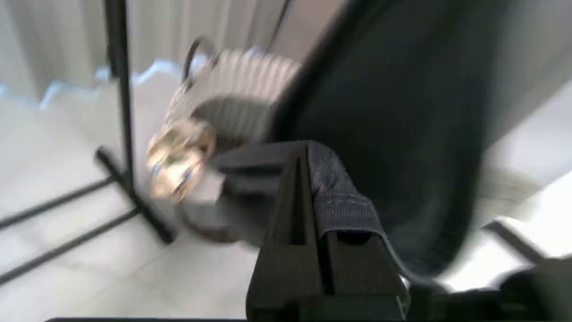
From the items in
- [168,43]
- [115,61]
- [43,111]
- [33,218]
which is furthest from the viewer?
[168,43]

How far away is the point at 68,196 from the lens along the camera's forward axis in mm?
827

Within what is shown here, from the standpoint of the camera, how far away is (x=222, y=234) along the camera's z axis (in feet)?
2.67

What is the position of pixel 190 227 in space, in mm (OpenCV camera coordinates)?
(-275, 191, 858)

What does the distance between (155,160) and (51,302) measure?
0.52 meters

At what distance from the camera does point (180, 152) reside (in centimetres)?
47.9

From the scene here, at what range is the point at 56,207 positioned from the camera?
80.5 centimetres

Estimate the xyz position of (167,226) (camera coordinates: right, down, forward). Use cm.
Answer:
(-34.4, 18.8, 85.7)

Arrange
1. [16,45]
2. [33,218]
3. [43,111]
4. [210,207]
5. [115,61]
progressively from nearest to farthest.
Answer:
[115,61] < [210,207] < [33,218] < [16,45] < [43,111]

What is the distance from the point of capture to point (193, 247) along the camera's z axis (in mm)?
862

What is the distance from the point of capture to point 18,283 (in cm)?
66.8

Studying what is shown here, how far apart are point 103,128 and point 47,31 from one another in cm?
33.9

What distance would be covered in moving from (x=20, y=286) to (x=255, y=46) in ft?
4.99

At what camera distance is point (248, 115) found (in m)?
0.97

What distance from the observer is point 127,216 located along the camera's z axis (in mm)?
851

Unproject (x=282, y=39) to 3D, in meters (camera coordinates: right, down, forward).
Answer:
(-0.006, -0.637, 1.497)

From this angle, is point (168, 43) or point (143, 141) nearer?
point (143, 141)

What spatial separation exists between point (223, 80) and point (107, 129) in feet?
1.73

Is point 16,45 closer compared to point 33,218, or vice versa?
point 33,218

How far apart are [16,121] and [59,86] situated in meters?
0.20

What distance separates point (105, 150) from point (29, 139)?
22.9 centimetres

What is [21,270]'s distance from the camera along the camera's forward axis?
68.4 cm

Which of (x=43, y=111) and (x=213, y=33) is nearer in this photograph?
(x=43, y=111)
